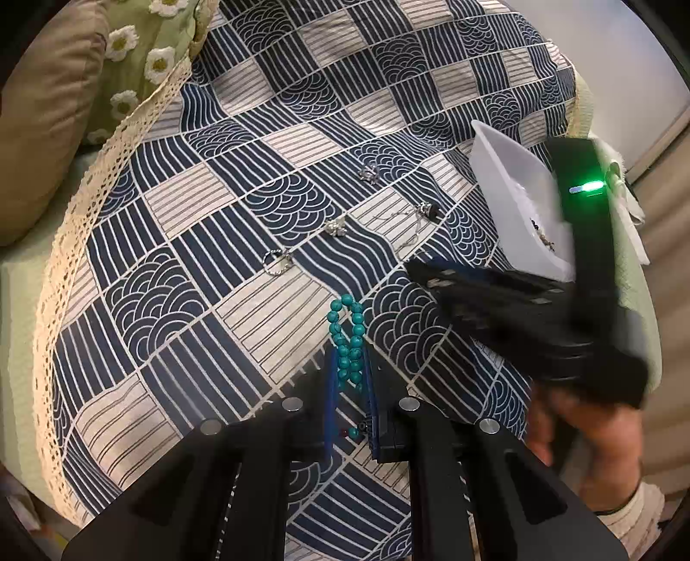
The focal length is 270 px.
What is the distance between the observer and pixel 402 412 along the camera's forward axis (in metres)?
0.074

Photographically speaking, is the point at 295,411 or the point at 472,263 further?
the point at 472,263

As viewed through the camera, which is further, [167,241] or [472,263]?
[472,263]

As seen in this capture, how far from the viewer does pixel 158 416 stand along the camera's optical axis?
0.129 m

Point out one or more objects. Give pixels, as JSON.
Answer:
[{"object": "turquoise bead bracelet", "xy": [347, 341]}]

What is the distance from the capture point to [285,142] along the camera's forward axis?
27.4cm

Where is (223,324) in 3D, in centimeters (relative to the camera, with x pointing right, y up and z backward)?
(-8.5, -2.6, -17.2)

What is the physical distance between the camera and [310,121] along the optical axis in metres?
0.307

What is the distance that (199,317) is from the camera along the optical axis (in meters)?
0.167

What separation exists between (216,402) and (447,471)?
0.150 meters

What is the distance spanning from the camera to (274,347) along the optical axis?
17.5 centimetres

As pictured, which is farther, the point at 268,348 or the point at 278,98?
the point at 278,98

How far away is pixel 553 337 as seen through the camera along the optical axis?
0.244 feet

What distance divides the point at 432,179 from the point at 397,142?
0.269 feet

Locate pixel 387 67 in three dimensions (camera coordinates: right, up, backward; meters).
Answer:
(0.063, 0.318, -0.283)

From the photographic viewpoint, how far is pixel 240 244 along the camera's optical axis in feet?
0.661

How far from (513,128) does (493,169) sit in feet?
0.617

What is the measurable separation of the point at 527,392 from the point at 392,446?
25.0cm
